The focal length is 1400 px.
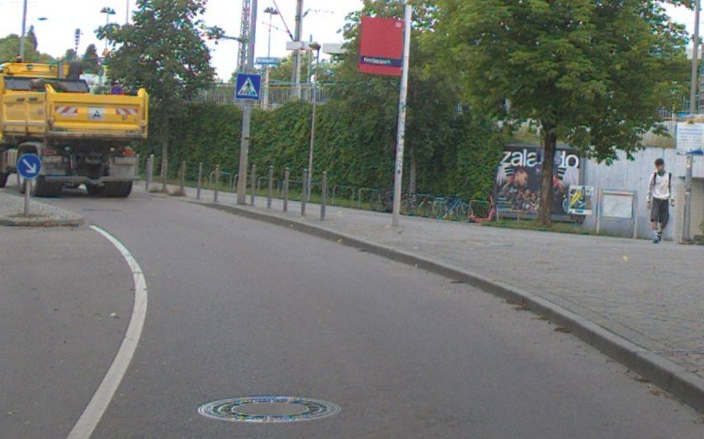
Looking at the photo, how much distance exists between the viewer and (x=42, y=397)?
8858 millimetres

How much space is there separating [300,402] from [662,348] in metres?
3.12

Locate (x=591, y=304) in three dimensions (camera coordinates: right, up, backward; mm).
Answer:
(2322, -787, -13484)

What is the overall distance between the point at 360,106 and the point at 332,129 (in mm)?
5076

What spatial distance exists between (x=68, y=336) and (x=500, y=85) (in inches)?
1043

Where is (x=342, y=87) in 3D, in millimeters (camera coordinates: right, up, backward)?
(-361, 4926, -54833)

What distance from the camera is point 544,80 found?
122ft

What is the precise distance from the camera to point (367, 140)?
58.8 m

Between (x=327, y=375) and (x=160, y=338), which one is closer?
(x=327, y=375)

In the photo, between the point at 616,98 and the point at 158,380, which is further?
the point at 616,98

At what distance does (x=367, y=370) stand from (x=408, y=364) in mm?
402

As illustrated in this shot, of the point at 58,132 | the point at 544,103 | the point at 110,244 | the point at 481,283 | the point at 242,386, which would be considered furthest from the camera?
the point at 544,103

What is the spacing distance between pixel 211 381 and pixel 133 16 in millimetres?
53429

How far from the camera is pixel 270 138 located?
61429 millimetres

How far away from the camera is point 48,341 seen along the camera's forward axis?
11244mm

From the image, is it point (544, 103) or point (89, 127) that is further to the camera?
point (544, 103)

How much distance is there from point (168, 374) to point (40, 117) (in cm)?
2715

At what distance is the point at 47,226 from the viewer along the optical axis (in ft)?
79.8

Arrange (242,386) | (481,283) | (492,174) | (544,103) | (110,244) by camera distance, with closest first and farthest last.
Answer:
(242,386) < (481,283) < (110,244) < (544,103) < (492,174)

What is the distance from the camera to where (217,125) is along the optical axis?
207 ft

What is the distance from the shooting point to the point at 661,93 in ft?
120

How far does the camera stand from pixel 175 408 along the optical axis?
8565 mm

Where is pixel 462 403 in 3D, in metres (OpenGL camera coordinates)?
(0.70, -1.10, -8.85)
